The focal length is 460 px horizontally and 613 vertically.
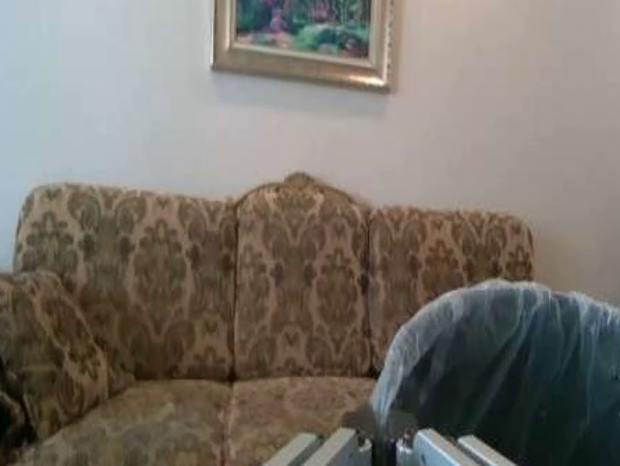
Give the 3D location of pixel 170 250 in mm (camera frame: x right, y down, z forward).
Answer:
(-513, 50, 1750)

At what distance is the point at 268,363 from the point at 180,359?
0.32 metres

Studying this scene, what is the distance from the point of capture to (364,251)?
187.7 centimetres

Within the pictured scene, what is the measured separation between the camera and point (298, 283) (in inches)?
70.96

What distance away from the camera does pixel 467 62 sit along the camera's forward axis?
2.23m

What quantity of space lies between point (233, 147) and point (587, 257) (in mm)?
1900

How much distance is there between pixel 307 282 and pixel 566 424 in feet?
5.02

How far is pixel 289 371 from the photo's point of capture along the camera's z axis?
5.676ft

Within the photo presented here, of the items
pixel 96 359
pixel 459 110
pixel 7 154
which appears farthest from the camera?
pixel 459 110

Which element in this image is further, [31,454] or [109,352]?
[109,352]

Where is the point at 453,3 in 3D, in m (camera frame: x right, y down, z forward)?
(0.705, -0.841, 2.207)

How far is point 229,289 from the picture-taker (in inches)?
69.91

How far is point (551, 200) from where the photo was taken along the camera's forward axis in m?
2.29

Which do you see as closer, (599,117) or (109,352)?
(109,352)

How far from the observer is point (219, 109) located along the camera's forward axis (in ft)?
6.84

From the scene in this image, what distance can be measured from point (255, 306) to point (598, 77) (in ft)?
6.62

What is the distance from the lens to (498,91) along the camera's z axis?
2.25m

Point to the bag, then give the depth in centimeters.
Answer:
(574, 406), 28.8 centimeters
